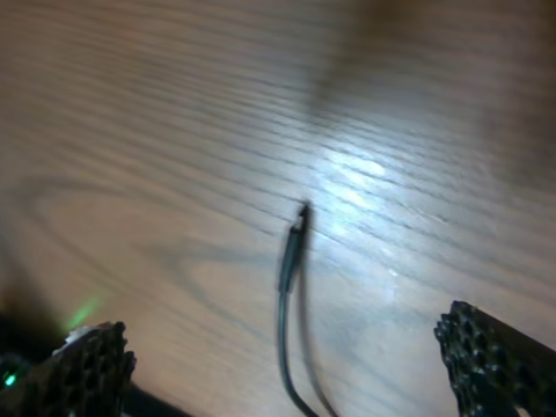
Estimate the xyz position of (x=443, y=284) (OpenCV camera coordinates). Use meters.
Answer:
(0.064, 0.029, 0.147)

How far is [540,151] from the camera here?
11.1cm

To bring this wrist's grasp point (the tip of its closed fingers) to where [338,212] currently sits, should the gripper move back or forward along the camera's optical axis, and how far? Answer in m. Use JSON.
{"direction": "forward", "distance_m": 0.054}

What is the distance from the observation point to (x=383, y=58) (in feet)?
0.372

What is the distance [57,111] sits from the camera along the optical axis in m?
0.181

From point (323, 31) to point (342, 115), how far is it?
27mm

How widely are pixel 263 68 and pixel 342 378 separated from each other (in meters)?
0.158

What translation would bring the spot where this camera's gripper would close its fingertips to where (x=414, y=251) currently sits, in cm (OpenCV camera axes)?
(5.4, -1.8, 4.9)

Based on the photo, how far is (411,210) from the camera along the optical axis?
0.136 m

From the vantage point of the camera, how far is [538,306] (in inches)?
5.36

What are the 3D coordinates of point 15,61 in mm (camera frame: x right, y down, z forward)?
(-125, -70, 174)

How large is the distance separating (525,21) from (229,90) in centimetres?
9.2

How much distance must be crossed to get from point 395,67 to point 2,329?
0.407 m

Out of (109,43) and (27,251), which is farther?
(27,251)

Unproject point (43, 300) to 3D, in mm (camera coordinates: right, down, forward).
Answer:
(-187, 73, 293)

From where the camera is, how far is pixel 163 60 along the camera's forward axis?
0.144 m

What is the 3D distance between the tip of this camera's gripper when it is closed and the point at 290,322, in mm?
100

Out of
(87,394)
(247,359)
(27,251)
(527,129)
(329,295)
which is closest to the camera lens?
(87,394)

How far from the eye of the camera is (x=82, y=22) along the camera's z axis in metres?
0.149

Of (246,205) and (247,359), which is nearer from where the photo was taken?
(246,205)

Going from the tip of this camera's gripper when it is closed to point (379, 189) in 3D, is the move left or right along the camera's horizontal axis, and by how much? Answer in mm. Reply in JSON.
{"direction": "right", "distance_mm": 39}

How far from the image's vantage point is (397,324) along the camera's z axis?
166 mm

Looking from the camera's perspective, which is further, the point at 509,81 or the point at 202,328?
the point at 202,328

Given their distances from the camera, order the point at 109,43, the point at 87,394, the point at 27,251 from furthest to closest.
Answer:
the point at 27,251, the point at 109,43, the point at 87,394

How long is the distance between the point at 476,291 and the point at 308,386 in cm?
11.3

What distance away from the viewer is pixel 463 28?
0.333 ft

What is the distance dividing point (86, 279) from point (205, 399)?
0.391 ft
